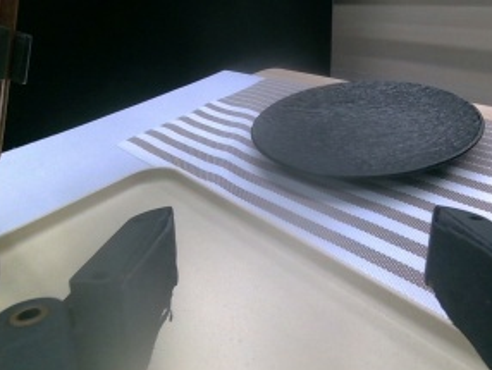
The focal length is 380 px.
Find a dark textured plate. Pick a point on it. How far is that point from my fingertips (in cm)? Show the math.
Where the fingertips would meet: at (297, 227), depth ≈ 11.2 cm
Dark textured plate: at (358, 129), depth ≈ 36.8 cm
Forward = object depth − fingertip depth = 36.8 − 11.2 = 25.6 cm
Right of the fingertips ≈ 8.1 cm
Down from the fingertips ≈ -8.1 cm
Distance = √(forward² + right² + down²) = √(25.6² + 8.1² + (-8.1)²) = 28.0 cm
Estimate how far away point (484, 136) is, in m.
0.342
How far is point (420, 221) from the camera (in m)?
0.257
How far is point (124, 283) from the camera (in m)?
0.066
